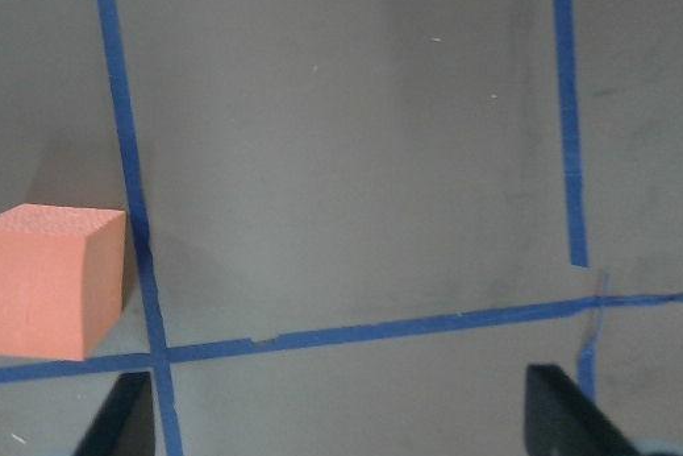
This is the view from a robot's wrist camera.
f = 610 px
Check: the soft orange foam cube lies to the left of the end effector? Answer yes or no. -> Yes
